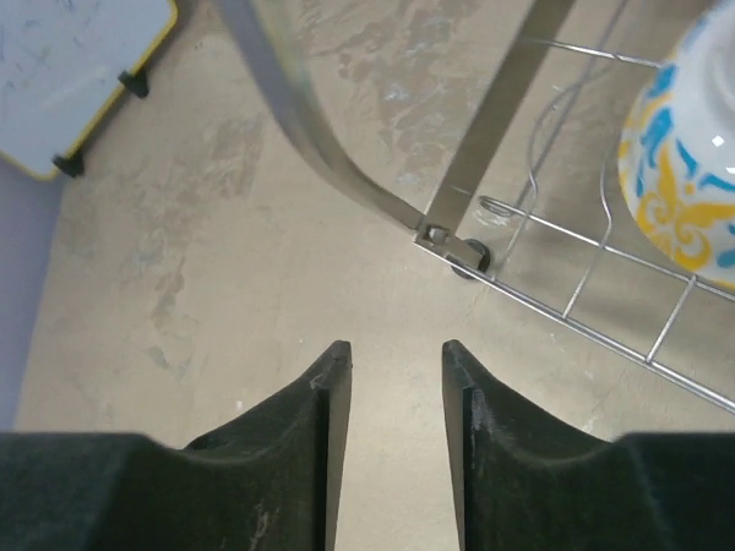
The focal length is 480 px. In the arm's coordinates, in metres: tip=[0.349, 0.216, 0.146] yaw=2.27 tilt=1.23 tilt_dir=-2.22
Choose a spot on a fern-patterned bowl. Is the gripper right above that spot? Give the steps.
Fern-patterned bowl: pixel (701, 152)
Going straight down, the gripper lands at: (532, 386)
Offset right in the picture ≈ 0.091 m
Offset up in the picture ≈ 0.060 m
Picture right, in the arm's axes = (cos(yaw), sin(yaw)) = (cos(2.27), sin(2.27)) = (-0.644, 0.765)
Picture up, in the arm's axes = (-sin(yaw), cos(yaw)) = (-0.765, -0.644)
Move = offset right × picture right + offset up × picture up = 0.091 × (-0.644, 0.765) + 0.060 × (-0.765, -0.644) = (-0.105, 0.031) m
New position = tip + move = (0.349, 0.216) + (-0.105, 0.031) = (0.244, 0.247) m
Distance to move = √((-0.105)² + 0.031²) = 0.109 m
Lined up (within 0.02 m)? 0.109 ≥ 0.02, so no
